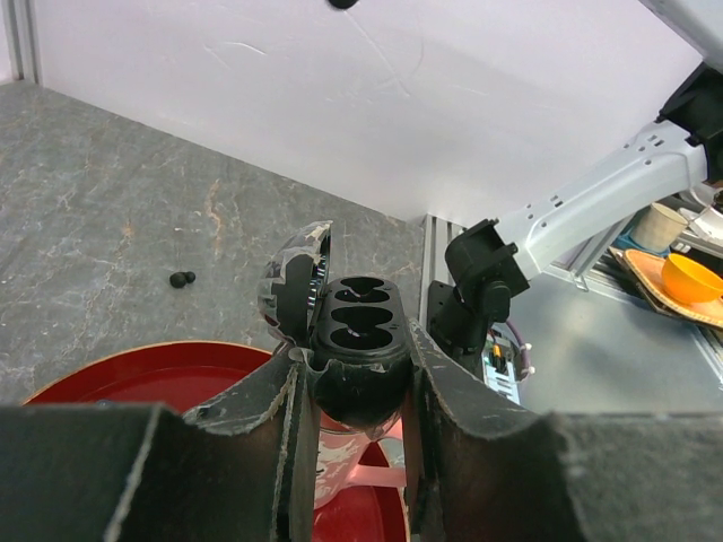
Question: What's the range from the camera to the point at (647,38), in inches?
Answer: approx. 24.1 in

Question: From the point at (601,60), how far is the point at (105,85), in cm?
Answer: approx. 79.0 cm

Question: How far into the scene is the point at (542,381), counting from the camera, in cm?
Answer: approx. 55.5 cm

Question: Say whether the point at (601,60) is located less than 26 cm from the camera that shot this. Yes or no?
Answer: no

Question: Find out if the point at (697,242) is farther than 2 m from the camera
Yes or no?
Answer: no

